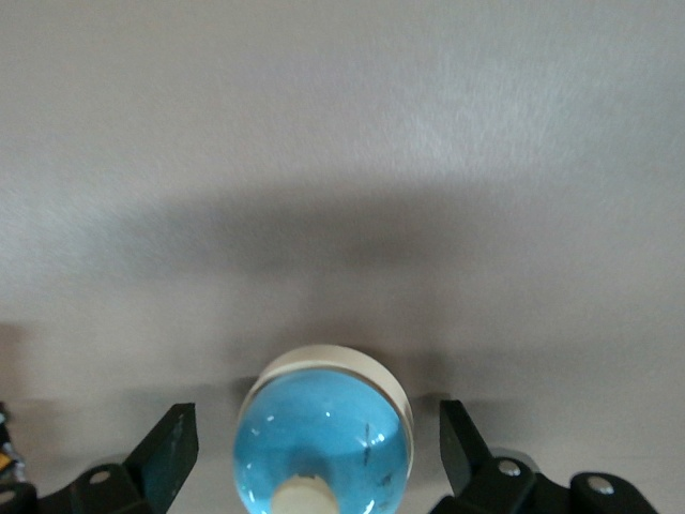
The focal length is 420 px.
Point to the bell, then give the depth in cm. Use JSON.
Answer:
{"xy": [321, 434], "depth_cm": 12.2}

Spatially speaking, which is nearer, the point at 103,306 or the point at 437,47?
the point at 437,47

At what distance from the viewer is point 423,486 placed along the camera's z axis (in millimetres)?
157

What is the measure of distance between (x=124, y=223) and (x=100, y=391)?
0.071 m

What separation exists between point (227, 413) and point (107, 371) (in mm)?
52

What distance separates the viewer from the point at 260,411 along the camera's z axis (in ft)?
0.425

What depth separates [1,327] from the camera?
166mm

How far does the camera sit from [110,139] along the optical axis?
0.481 ft

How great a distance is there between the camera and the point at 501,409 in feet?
0.486

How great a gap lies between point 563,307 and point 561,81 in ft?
0.238

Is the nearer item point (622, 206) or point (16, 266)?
point (622, 206)

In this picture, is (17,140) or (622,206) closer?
(622,206)

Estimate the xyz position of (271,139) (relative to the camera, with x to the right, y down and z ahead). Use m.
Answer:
(-0.025, -0.040, 0.140)

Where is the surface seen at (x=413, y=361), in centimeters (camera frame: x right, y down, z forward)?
(2.5, 3.7, 14.9)

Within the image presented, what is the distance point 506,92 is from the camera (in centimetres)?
12.9

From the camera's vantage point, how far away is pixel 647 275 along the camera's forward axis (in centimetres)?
13.4

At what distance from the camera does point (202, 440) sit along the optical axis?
0.165 meters

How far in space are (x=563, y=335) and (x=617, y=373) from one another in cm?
2.3
